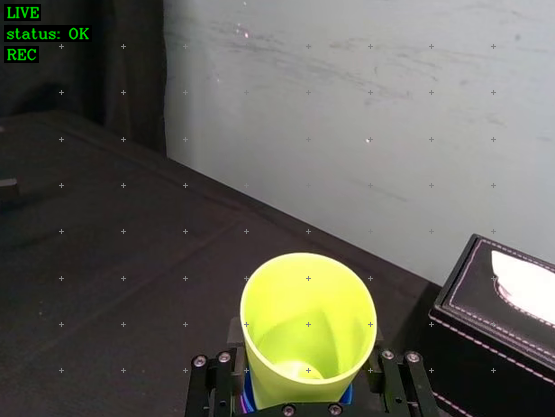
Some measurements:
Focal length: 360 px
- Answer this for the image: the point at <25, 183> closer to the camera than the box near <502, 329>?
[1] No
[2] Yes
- 1
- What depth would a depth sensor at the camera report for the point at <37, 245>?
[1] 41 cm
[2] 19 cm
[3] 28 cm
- 1
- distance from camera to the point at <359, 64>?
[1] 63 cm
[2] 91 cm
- 1
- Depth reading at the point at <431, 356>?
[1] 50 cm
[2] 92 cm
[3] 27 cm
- 3
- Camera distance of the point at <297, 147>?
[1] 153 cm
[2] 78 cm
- 2
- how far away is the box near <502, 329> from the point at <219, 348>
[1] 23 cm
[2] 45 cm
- 1
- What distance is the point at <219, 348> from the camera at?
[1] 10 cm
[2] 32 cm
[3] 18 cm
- 2
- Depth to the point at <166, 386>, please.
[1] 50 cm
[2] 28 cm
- 2
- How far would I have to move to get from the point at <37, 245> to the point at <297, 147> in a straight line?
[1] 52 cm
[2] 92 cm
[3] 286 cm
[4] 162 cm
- 1
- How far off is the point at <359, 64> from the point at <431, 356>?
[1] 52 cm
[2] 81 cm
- 1
